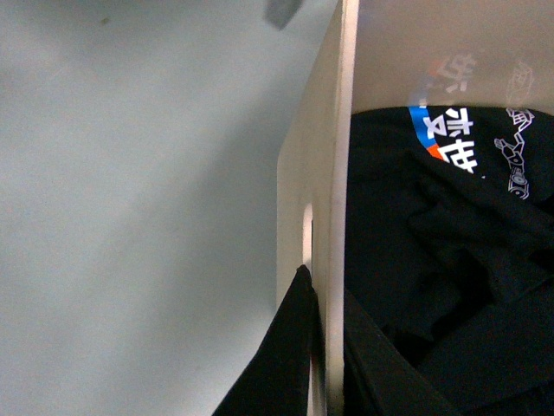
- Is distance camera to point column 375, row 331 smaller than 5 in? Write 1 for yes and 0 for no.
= 1
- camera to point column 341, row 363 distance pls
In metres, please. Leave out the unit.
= 0.068
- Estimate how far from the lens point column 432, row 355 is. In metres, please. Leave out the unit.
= 0.238
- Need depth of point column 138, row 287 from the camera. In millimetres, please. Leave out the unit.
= 369
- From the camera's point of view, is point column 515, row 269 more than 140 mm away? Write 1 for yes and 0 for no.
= 1
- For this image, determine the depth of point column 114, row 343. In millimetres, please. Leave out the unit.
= 356
